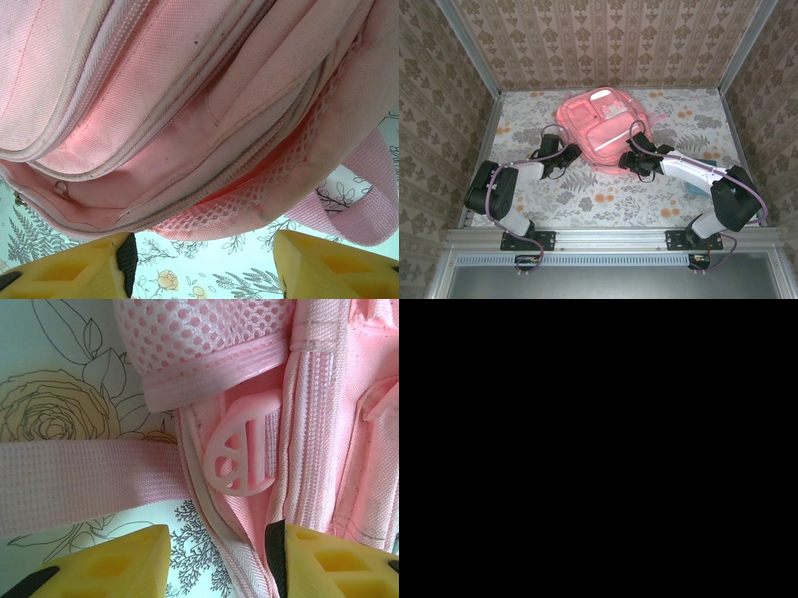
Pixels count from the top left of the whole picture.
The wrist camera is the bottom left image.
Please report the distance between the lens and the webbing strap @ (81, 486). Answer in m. About 0.091m
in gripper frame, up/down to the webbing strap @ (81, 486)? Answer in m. Up 0.017m
